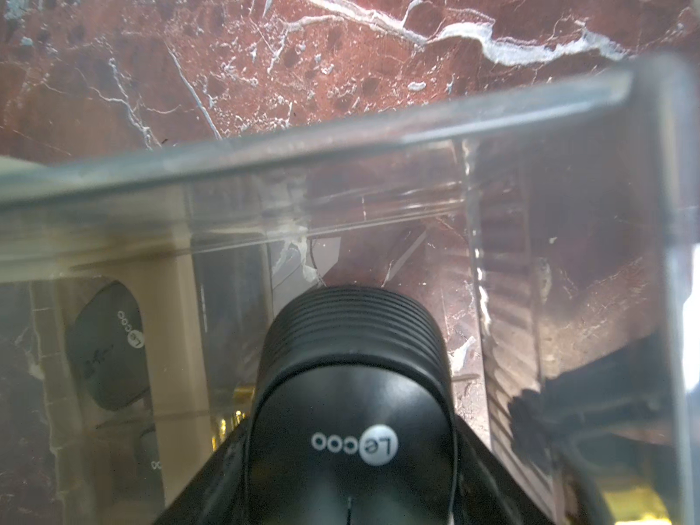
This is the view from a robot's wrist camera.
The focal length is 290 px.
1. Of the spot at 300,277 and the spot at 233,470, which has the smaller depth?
The spot at 233,470.
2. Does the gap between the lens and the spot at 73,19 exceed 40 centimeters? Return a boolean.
False
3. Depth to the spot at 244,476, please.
7.8 centimeters.
